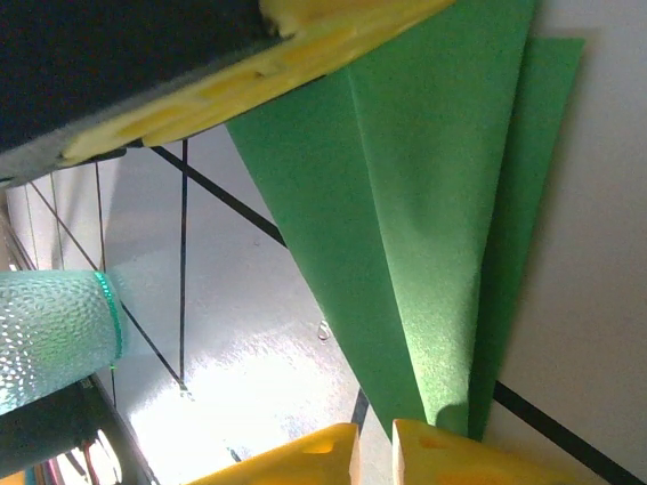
how long the green paper at pixel <551, 59> is (centimeters)? Leave out the unit. Answer: 5.9
Estimate how far from the lens the green paper at pixel <551, 59> is. [centimeters] Leave out the unit. Answer: 6.3
